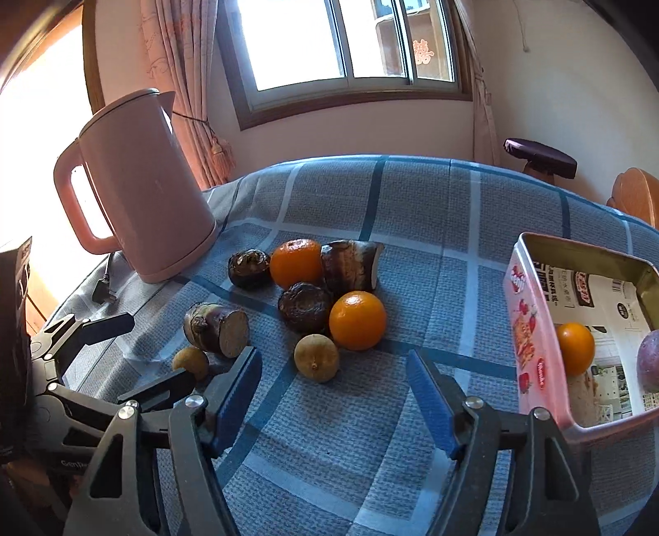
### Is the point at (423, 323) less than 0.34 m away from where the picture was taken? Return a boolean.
true

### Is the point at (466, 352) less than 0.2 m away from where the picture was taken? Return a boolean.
true

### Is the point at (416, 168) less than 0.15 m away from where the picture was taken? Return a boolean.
false

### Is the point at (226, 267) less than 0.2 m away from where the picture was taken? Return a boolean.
false

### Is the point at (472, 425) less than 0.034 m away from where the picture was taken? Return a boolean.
false

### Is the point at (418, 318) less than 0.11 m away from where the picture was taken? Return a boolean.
false

